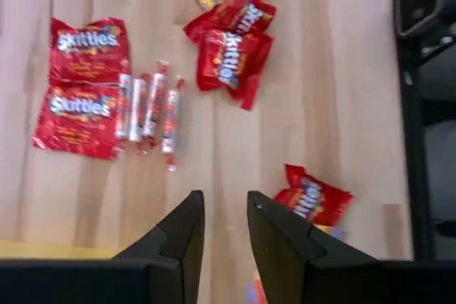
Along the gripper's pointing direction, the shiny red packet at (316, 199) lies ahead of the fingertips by 12.1 cm.
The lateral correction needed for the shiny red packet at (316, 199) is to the right.
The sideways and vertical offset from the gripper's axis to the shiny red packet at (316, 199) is 9.3 cm right and 6.7 cm down.
